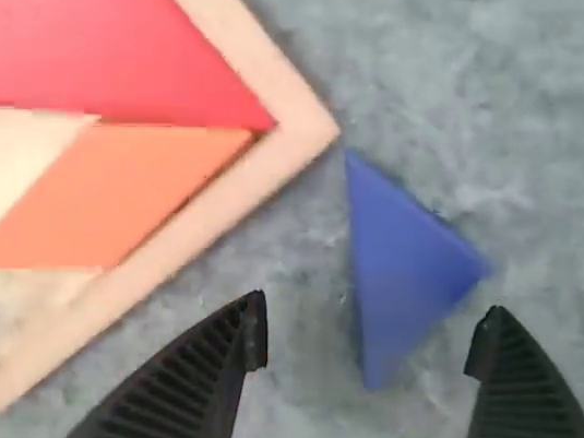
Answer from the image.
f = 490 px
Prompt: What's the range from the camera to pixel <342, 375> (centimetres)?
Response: 15.4 centimetres

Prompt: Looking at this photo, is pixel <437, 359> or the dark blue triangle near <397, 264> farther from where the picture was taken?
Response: Pixel <437, 359>

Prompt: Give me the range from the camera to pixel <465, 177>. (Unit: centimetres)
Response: 13.2 centimetres

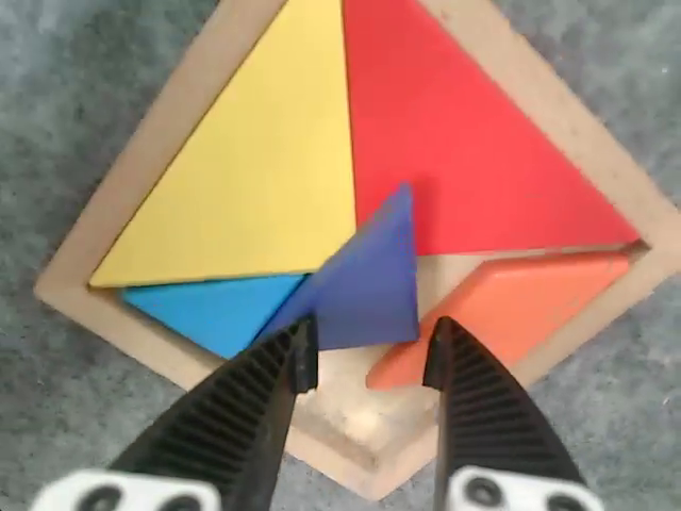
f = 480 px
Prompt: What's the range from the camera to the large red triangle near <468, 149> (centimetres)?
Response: 11.9 centimetres

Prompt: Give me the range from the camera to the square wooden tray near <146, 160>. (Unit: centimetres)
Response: 12.4 centimetres

